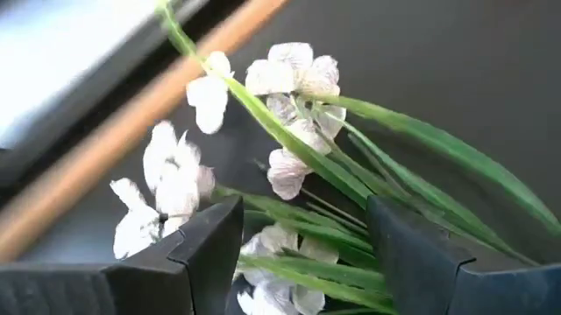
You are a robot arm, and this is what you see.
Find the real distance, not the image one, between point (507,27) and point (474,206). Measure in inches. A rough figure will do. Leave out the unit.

3

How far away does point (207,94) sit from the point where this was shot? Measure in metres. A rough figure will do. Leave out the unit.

0.13

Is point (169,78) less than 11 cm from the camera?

Nope.

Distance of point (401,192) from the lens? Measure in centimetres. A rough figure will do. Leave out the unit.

11

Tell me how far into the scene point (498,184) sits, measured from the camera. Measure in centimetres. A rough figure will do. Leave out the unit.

11

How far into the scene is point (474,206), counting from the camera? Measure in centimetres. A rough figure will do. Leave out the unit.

11

